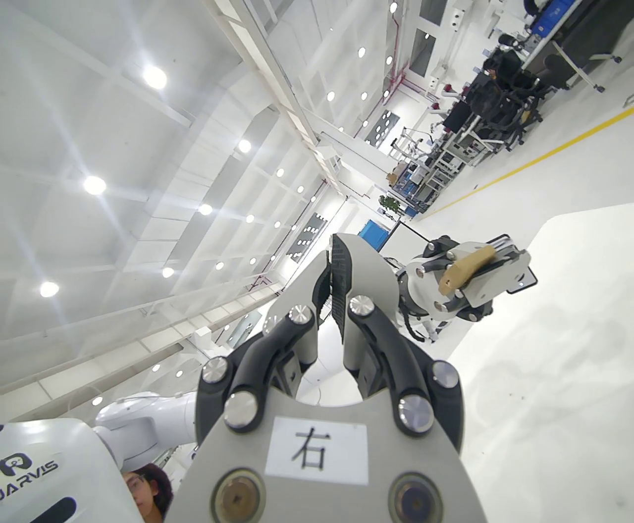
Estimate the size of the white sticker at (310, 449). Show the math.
True size ~ 2.2 cm
Opposite edges: (269, 446), (367, 455)
Apparent size = sqrt((367 - 269)**2 + (455 - 446)**2) = 98 px
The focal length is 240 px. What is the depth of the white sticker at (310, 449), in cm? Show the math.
Depth = focal length * true size / apparent size = 240 * 2.2 / 98 = 5.4 cm
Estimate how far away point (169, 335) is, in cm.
433.6
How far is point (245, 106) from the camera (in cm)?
328.6
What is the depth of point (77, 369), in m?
3.134
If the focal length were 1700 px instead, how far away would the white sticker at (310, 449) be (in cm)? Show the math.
Depth = focal length * true size / apparent size = 1700 * 2.2 / 98 = 38.2 cm
